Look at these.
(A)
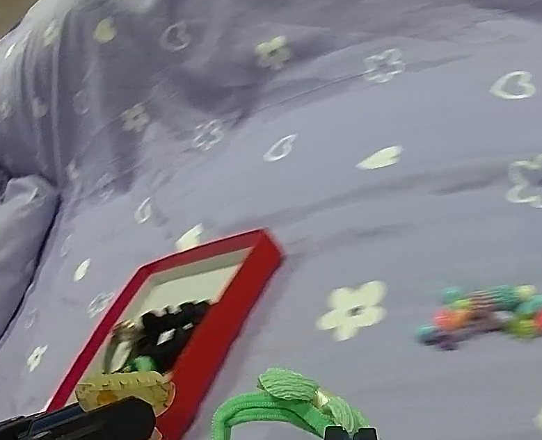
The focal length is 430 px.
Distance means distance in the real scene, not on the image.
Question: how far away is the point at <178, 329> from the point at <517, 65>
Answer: 0.373 m

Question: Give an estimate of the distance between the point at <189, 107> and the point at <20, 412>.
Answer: 0.454 m

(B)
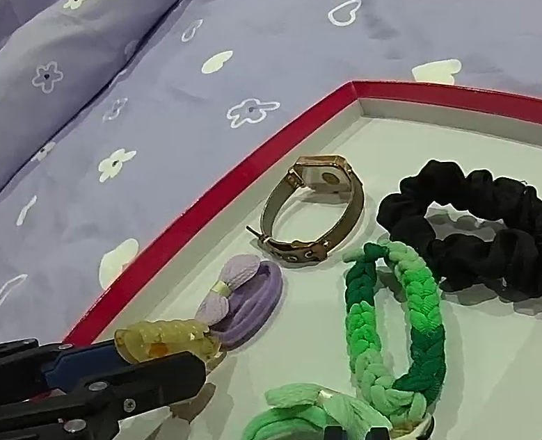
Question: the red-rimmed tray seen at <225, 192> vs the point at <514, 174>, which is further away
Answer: the red-rimmed tray seen at <225, 192>

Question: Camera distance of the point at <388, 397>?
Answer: 0.119 m

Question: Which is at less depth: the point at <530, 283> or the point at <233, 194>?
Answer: the point at <530, 283>

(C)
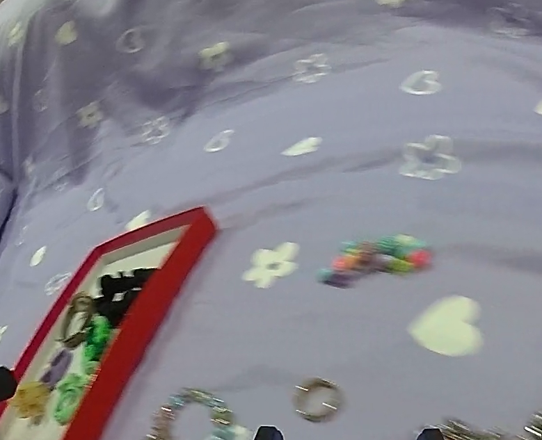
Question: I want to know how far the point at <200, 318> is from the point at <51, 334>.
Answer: 0.247 m

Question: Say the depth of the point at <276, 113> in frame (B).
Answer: 0.321 m

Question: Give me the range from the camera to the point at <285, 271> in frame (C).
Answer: 0.304 m

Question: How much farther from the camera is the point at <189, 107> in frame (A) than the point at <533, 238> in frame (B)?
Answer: 0.443 m

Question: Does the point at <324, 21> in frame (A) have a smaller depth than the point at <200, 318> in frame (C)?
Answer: no

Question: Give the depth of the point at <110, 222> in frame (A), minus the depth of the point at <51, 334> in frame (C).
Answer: 0.210 m

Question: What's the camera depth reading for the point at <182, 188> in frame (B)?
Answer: 0.303 m

